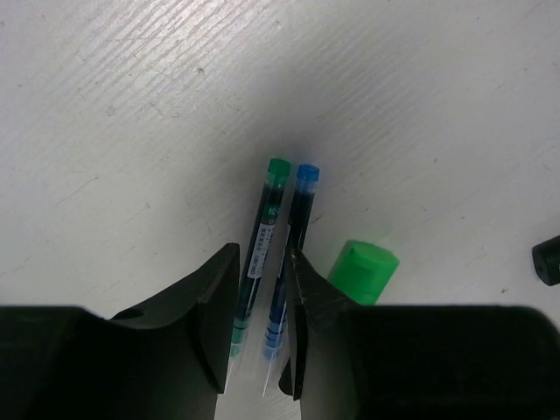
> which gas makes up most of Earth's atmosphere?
Nitrogen makes up most of it, at about 78 percent.
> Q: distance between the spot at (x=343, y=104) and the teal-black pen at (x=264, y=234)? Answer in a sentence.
It comes to 6.7 centimeters.
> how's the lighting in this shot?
It's fairly dim, with the gripper showing up almost as a black silhouette.
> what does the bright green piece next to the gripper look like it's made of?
It looks like plastic.
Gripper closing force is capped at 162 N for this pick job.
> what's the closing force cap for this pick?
The cap is 162 N.
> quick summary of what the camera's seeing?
A black two-fingered gripper is over a pale, scuffed surface with two slim dark pen-like sticks, a bright green capped item and a black object at the right edge.
